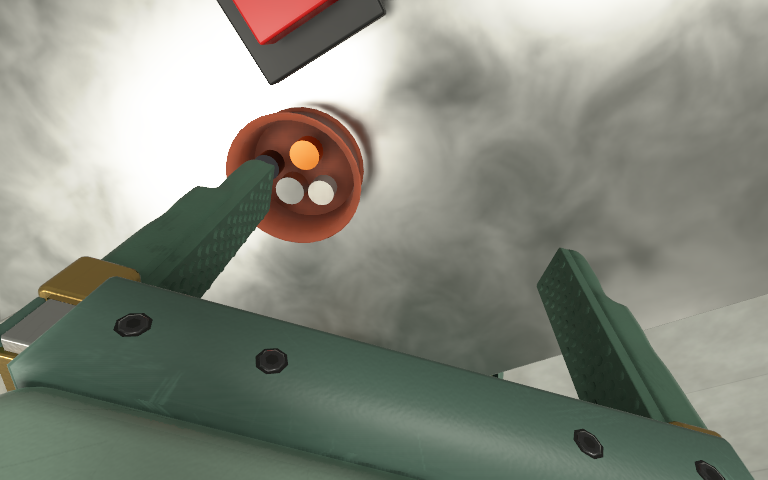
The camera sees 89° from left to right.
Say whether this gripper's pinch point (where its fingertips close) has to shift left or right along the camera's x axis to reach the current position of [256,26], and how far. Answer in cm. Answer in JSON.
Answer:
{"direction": "left", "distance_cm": 8.4}

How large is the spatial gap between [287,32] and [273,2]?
0.02 meters

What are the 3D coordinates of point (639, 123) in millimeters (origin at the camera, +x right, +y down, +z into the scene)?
(179, -81, 274)

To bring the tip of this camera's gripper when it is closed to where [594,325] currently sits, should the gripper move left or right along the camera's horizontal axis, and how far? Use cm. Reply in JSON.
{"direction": "right", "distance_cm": 5.1}

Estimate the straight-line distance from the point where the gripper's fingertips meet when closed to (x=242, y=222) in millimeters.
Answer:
62

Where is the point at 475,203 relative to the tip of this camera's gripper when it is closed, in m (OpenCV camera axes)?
(0.062, -0.025, 0.161)

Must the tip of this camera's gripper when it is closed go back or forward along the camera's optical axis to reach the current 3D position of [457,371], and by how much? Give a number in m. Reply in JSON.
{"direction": "back", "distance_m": 0.086}

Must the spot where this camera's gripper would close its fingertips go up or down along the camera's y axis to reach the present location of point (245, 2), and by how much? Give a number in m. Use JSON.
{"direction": "up", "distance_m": 0.128}

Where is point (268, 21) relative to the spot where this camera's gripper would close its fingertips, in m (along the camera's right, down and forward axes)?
(-0.077, -0.119, 0.070)

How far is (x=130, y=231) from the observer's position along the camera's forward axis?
13.98 inches

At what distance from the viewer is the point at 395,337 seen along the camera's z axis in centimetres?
38.8

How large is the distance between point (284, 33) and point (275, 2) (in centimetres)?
1.9

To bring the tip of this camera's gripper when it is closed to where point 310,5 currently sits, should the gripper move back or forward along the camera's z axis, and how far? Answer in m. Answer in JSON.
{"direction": "forward", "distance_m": 0.064}

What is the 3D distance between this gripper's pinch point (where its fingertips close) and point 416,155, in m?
0.16

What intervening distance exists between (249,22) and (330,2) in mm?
48

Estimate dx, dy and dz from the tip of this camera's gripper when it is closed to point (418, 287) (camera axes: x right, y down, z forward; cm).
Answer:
(2.0, 4.8, 20.5)

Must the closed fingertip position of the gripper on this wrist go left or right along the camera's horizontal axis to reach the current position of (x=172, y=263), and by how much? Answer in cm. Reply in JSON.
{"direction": "left", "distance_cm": 5.9}

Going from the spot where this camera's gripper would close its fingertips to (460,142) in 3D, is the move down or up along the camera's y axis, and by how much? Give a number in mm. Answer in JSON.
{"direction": "up", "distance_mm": 68}

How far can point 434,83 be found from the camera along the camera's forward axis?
273 mm

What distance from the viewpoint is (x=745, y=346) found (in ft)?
4.55
